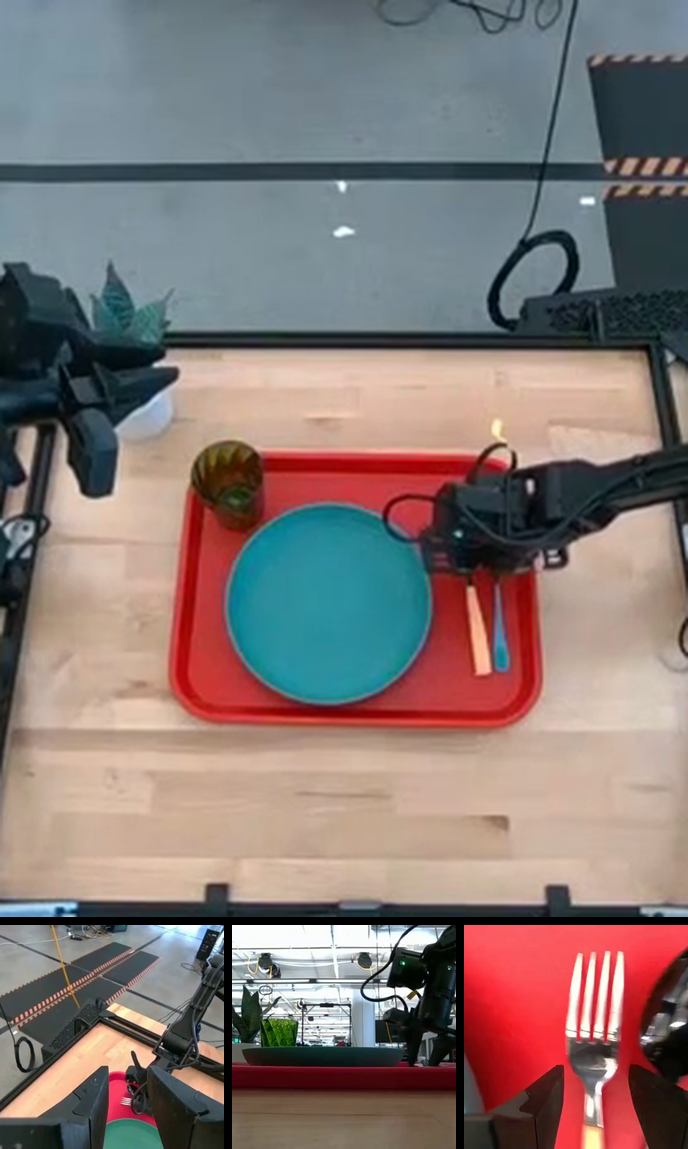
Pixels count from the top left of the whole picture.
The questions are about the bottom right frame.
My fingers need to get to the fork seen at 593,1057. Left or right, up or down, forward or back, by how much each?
0.001 m left, 0.009 m up and 0.000 m back, gripper frame.
